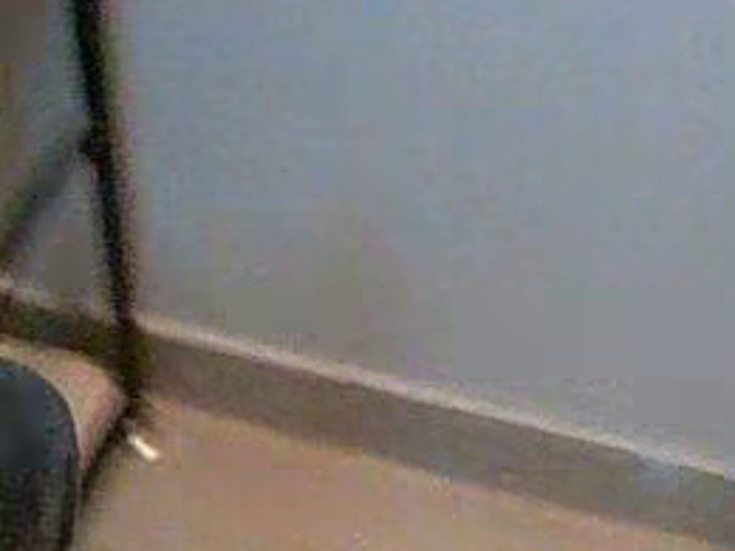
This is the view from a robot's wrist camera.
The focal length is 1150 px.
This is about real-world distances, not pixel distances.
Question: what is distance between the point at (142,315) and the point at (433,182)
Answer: 12.9 in or so.

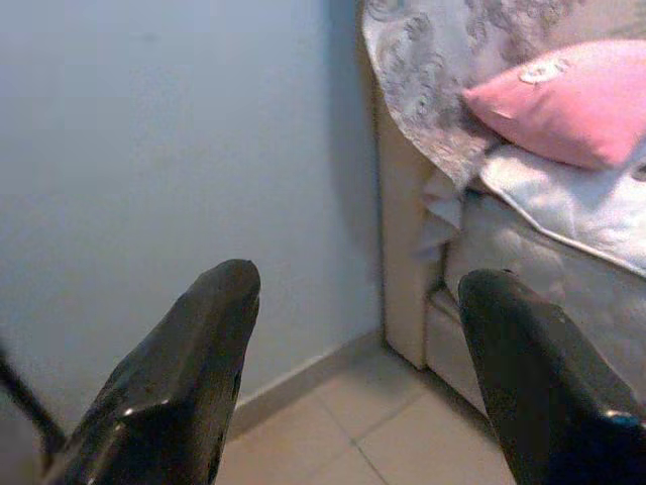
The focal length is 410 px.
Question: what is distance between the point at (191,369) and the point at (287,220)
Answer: 29.8 in or so.

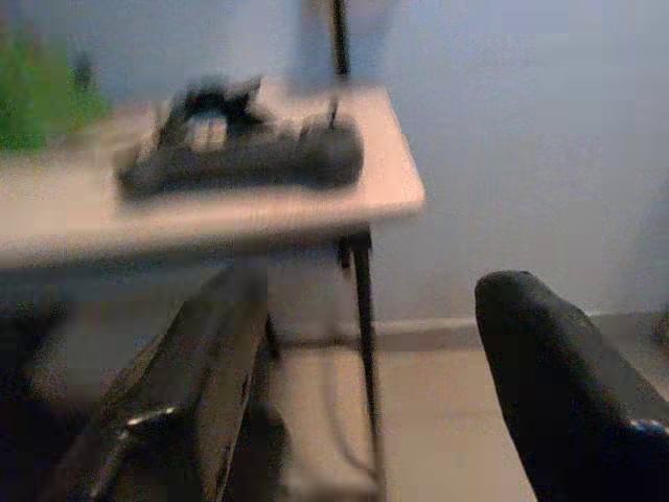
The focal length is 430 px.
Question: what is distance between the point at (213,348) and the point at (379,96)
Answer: 19.8 in or so.

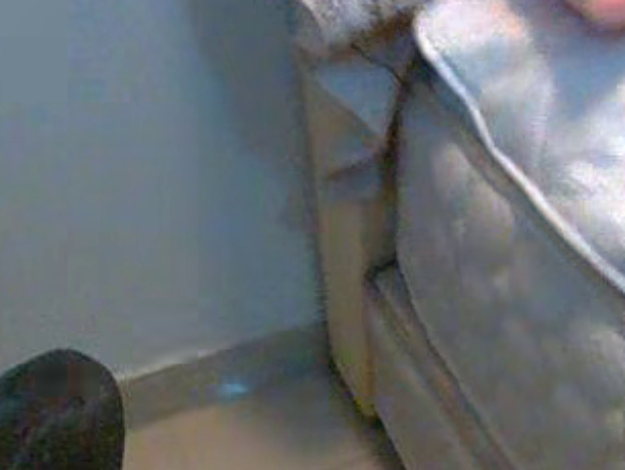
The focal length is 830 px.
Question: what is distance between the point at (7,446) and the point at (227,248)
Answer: 36.3 in or so.

